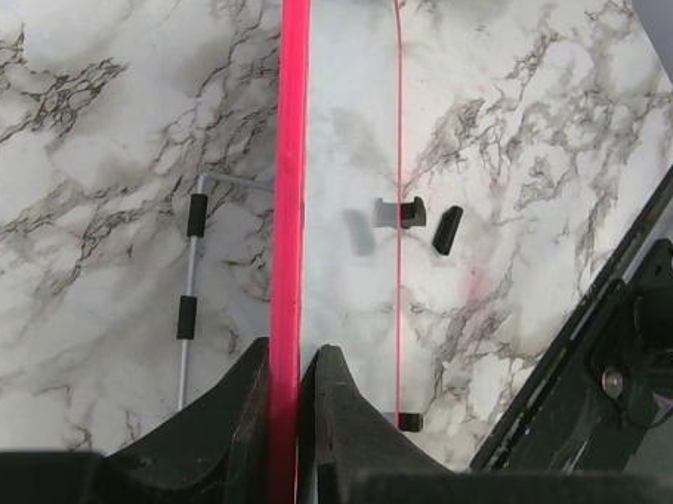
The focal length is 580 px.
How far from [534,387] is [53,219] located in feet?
1.325

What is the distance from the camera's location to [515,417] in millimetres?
487

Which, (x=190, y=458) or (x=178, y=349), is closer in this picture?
(x=190, y=458)

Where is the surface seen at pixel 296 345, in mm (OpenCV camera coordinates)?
(-8, 19, 116)

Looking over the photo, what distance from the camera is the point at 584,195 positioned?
58.2 cm

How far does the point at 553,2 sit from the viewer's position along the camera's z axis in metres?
0.601

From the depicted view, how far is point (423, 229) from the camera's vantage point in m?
0.461

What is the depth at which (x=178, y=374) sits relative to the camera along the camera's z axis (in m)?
0.339

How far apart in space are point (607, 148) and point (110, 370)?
53.2 cm

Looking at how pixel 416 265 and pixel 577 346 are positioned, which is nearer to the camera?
pixel 416 265

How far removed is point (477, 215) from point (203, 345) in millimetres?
263

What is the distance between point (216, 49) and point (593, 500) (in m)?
0.396

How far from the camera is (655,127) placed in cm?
67.1

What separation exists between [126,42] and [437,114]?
250mm

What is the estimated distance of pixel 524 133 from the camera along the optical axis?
0.545 metres

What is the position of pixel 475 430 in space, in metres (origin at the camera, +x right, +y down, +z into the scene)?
(0.111, 0.143, 0.459)

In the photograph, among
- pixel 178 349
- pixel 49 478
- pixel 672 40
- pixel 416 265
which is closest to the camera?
pixel 49 478

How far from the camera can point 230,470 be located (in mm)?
73

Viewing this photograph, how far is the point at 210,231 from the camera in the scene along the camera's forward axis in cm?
36.4

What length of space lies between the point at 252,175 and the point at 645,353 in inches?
17.15

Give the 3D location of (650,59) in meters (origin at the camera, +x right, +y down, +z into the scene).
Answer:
(0.359, -0.220, 0.686)

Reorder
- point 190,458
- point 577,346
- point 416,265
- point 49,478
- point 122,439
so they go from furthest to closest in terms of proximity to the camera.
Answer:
point 577,346, point 416,265, point 122,439, point 190,458, point 49,478

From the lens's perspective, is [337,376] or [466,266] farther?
[466,266]
